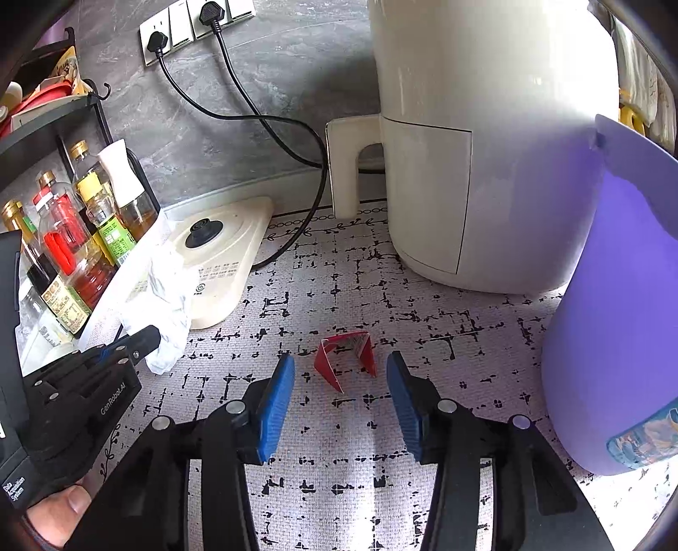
Can you tell how far the point at column 193, row 451 is from the camera? A rough figure will do. Answer: 6 centimeters.
From where the camera stands, is the point at column 244, row 148 or the point at column 454, row 317 closer? Answer: Should be the point at column 454, row 317.
Which is at less depth: the point at column 316, row 332 or the point at column 258, row 245? Answer: Should be the point at column 316, row 332.
Is it the point at column 122, row 374 or the point at column 506, row 435 that's farther from the camera? Answer: That would be the point at column 122, row 374.
